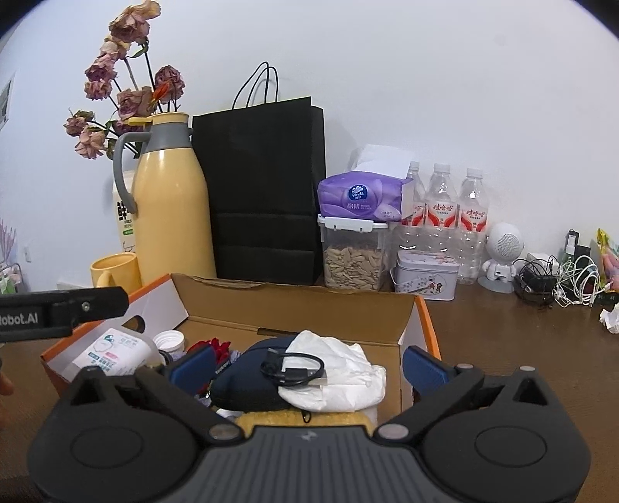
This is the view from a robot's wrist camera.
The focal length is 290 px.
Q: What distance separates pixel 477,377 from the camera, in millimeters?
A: ~77 millimeters
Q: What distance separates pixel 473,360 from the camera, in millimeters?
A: ~293 millimeters
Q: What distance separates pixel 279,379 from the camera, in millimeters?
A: ~169 millimeters
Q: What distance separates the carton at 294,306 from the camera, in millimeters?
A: ~339 millimeters
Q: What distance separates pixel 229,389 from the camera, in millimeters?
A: ~181 millimeters
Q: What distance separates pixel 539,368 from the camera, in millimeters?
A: ~257 millimeters
